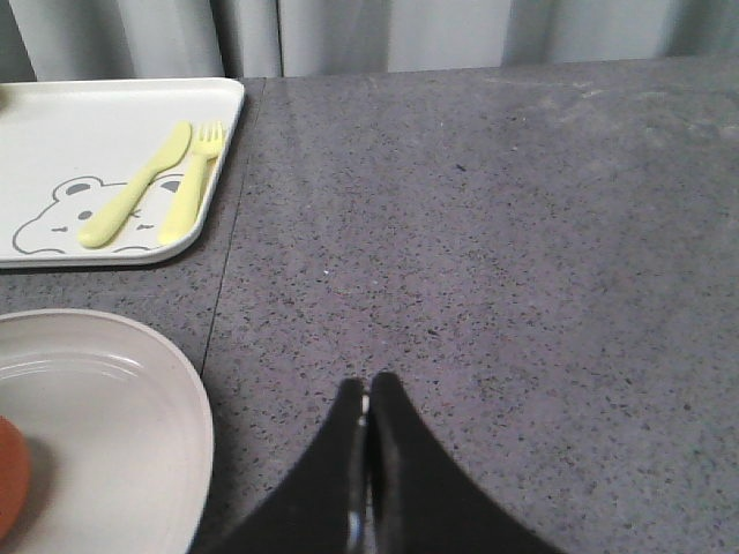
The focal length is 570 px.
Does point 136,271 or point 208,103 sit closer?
point 136,271

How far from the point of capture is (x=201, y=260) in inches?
14.54

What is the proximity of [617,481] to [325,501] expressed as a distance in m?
0.220

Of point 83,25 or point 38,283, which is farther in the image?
point 83,25

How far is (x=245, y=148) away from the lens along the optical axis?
48.0cm

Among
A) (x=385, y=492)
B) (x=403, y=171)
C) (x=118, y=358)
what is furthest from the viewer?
(x=403, y=171)

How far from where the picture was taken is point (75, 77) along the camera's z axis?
0.590 metres

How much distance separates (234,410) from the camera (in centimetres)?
28.3

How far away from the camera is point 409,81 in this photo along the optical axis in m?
0.574

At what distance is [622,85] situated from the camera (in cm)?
55.2

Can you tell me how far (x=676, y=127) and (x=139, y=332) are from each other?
0.453m

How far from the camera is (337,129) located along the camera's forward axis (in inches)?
19.73

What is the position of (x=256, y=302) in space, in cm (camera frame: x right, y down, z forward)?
(-6.5, 2.3, 33.8)

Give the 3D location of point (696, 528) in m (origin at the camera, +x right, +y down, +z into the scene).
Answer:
(0.134, 0.107, 0.232)

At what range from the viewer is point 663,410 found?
27.5 cm

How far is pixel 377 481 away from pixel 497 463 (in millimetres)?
185

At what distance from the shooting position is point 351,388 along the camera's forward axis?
0.356ft

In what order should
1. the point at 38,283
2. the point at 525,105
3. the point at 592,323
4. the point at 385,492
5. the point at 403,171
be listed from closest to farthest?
1. the point at 385,492
2. the point at 592,323
3. the point at 38,283
4. the point at 403,171
5. the point at 525,105

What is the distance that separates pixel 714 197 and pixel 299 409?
0.330m

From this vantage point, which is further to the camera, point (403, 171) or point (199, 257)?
point (403, 171)

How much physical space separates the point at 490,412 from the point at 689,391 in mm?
100

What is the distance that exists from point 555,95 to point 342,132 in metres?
0.209

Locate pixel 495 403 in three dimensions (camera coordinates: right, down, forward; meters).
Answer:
(0.064, 0.069, 0.280)
